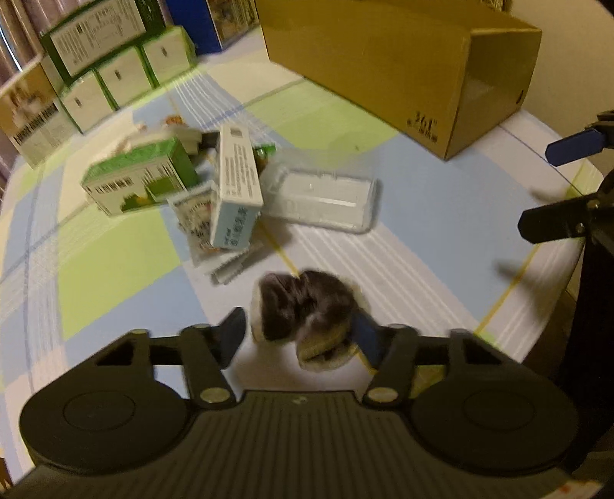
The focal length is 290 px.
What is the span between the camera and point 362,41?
22.0cm

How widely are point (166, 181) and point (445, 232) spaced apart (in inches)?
9.28

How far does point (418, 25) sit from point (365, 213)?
0.527 ft

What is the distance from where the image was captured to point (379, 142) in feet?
0.86

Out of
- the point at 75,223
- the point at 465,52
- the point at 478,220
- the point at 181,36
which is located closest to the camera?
the point at 465,52

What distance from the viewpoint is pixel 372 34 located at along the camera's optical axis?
20.4cm

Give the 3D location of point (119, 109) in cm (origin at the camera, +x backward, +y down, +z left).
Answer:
(-40.1, -24.0, 32.3)

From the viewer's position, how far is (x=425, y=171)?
0.768ft

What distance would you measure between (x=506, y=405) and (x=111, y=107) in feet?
1.92

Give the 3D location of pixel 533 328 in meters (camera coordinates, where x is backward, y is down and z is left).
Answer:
(-0.148, 0.061, -0.168)

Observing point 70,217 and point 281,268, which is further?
point 70,217

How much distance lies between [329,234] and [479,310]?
124 millimetres

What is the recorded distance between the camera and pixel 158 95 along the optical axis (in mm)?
399

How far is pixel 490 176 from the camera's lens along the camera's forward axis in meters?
0.22

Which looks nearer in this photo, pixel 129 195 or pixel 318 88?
pixel 129 195

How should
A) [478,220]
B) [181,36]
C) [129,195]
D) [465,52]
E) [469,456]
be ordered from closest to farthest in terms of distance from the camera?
[469,456] → [465,52] → [478,220] → [129,195] → [181,36]

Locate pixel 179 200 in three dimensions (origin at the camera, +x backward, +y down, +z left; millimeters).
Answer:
(-217, -35, 98)

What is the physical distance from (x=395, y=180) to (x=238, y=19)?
0.52 m

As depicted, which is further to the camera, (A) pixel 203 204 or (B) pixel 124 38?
(B) pixel 124 38

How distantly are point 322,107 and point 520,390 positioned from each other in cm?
32.6

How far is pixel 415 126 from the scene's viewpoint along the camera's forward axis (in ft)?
0.79

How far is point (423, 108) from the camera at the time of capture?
0.22m

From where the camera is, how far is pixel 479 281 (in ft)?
0.57
